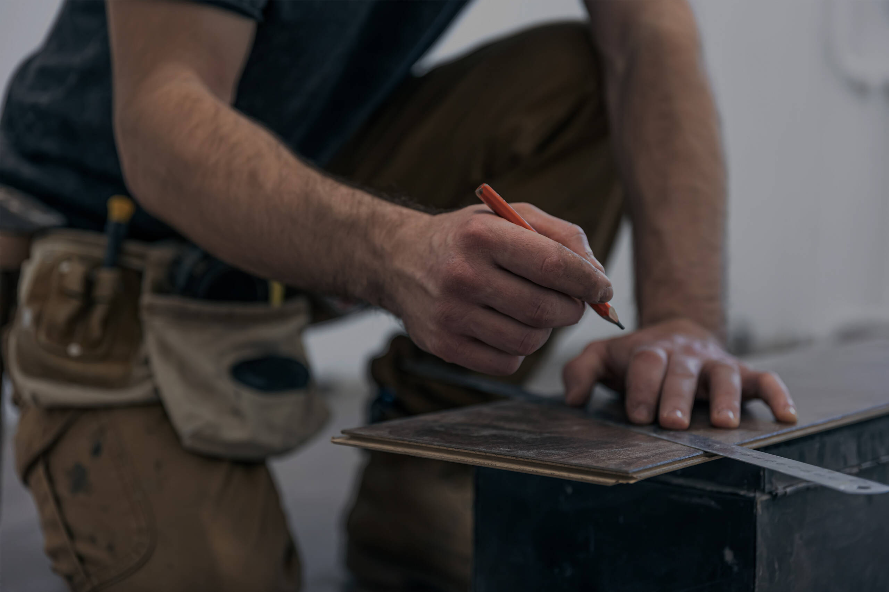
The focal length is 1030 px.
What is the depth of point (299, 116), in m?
0.800
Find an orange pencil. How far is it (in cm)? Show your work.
Pixel: (522, 222)
Edge pixels: (479, 185), (623, 327)
Size in pixels = sqrt((623 - 479)^2 + (327 - 185)^2) = 202 px
Physical size ≈ 10.1 cm
Distance = focal length * physical size / size in pixels = 1030 * 10.1 / 202 = 51.5 cm
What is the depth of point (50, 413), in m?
0.732
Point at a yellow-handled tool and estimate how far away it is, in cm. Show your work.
Pixel: (116, 227)
Edge pixels: (108, 267), (124, 195)
Size in pixels = sqrt((124 - 108)^2 + (267 - 195)^2) = 74 px
Physical size ≈ 5.3 cm
Distance = focal length * physical size / size in pixels = 1030 * 5.3 / 74 = 73.8 cm
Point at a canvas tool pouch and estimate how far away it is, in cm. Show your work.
Pixel: (216, 363)
Edge pixels: (145, 265), (298, 445)
Size in pixels = sqrt((298 - 145)^2 + (445 - 265)^2) = 236 px
Physical size ≈ 17.2 cm
Distance = focal length * physical size / size in pixels = 1030 * 17.2 / 236 = 75.1 cm
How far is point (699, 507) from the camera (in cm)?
52.3
